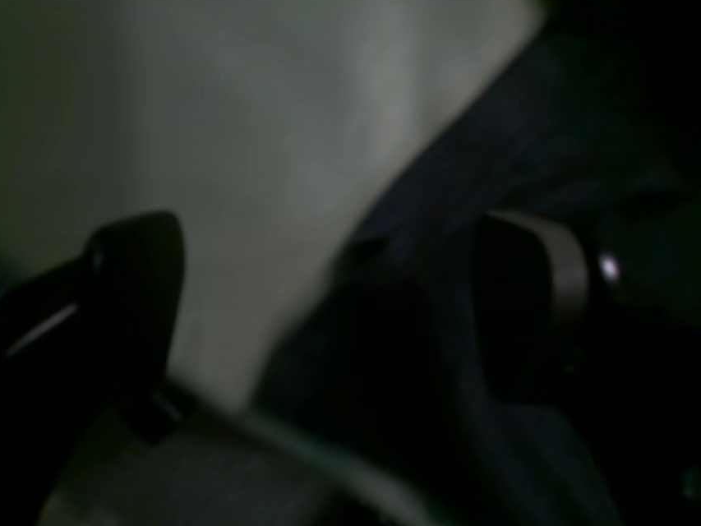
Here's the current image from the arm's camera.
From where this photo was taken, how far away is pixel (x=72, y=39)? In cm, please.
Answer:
14.3 cm.
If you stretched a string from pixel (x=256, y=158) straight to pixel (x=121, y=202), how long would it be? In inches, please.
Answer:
1.8 in.
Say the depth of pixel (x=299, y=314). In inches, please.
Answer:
5.8 in.
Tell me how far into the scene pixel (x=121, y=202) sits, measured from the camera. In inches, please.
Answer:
5.6 in.
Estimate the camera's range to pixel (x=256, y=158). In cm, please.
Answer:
15.0 cm.
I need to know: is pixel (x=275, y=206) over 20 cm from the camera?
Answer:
No.
